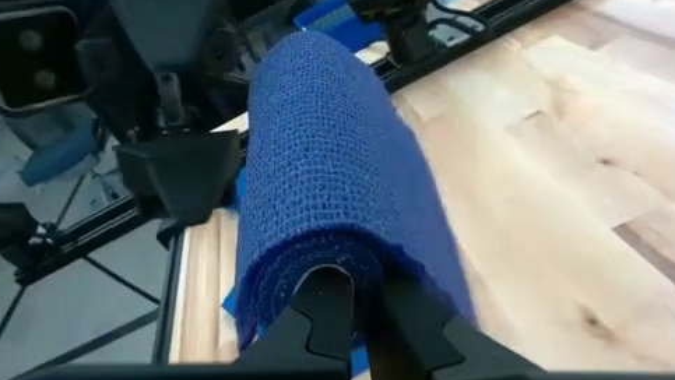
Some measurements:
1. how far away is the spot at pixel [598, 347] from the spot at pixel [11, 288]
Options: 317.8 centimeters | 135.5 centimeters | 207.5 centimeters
317.8 centimeters
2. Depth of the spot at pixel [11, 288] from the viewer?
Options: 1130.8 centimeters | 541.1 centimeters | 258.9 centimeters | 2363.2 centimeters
258.9 centimeters
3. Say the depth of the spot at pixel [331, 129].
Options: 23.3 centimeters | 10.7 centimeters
10.7 centimeters
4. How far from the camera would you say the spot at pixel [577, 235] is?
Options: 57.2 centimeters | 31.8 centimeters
31.8 centimeters
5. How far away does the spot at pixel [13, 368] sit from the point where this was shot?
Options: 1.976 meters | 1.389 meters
1.976 meters
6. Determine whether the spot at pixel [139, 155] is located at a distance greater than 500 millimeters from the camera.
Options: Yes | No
No
